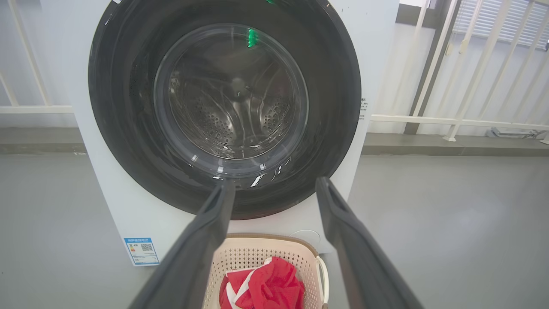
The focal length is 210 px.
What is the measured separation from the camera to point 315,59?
1.198 feet

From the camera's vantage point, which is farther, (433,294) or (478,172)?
(478,172)

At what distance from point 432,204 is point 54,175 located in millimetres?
1741

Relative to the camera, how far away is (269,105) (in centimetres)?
45.7

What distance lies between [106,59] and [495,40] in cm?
207.4

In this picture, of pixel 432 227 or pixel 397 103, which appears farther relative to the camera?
pixel 397 103

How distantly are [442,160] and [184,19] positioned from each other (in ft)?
5.392

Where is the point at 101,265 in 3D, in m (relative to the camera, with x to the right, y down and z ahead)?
(-0.487, 0.326, 0.571)

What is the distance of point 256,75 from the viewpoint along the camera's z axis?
42.0 centimetres

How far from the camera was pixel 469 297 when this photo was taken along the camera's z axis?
0.538m

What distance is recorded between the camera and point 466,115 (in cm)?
159.0

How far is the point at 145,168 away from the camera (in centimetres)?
40.6

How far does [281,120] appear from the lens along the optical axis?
0.471 m

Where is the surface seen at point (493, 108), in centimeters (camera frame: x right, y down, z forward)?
(174.8, -33.2, 158.8)

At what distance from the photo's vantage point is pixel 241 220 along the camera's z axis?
1.742ft

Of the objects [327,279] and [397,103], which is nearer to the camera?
[327,279]

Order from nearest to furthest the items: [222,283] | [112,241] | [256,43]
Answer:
1. [256,43]
2. [222,283]
3. [112,241]

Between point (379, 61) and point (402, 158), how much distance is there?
3.821ft

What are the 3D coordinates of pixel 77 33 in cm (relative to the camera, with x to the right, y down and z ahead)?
(-31.1, -18.6, 31.5)

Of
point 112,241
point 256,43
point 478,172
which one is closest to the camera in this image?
point 256,43

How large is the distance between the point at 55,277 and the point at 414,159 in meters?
1.731

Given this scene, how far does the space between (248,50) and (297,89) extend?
0.118m

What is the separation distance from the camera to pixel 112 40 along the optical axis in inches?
11.85
